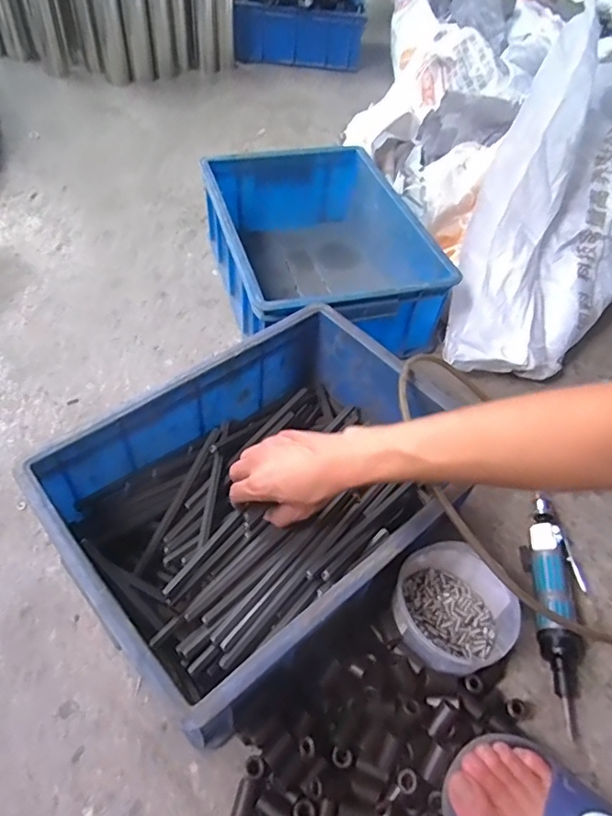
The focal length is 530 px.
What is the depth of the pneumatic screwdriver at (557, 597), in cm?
59.0
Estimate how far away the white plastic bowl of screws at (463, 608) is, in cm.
54.6
